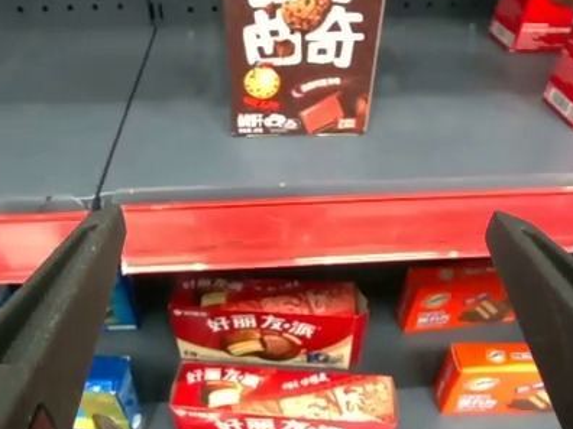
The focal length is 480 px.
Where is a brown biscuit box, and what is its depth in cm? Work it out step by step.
Position in the image: (301, 20)
Opposite edges: (227, 56), (375, 56)
Apparent size = 375 − 227 = 148 px
Real size ≈ 9.0 cm
Depth = focal length × real size / apparent size = 480 × 9.0 / 148 = 29.2 cm
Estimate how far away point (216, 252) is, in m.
0.282
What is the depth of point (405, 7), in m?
0.506
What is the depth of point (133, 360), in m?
0.672
